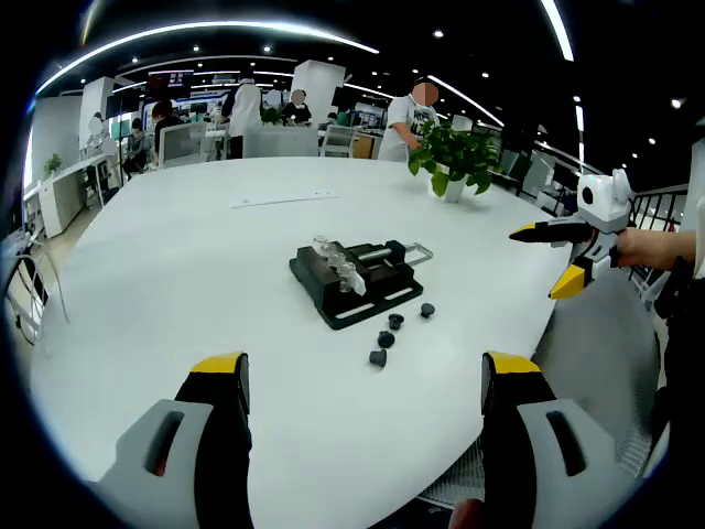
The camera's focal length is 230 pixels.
Query: What distance is pixel [445, 295] from the camera at? Measure in centimeters. Round it. Return JSON.
Result: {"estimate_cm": 33}
Query: What is the true 3D distance from pixel [213, 407] to pixel [491, 274]? Measure in centimeters. Round it. Return JSON.
Result: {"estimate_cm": 47}
Query: I'm wondering how far pixel [288, 381] is from pixel [466, 172]. Measure in centimeters. Round it. Return JSON.
Result: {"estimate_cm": 78}
Query: Which one's nearer, pixel [491, 274] or pixel [466, 172]? Return JSON.
Result: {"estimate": "pixel [491, 274]"}
Query: I want the one farther from the camera, pixel [213, 407] or pixel [365, 225]. Return JSON.
Result: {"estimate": "pixel [365, 225]"}
Query: How much extra depth does pixel [451, 319] have over pixel [288, 381]? Measure in centimeters. Round it. Return JSON.
Result: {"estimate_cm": 11}
